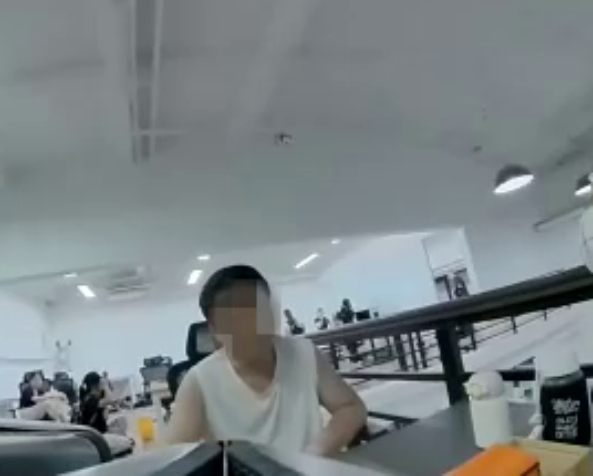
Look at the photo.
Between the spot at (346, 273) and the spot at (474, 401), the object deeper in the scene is the spot at (346, 273).
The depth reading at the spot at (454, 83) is 12 feet.
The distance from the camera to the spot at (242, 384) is 3 feet.
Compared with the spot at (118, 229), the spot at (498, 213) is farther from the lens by 6 feet.
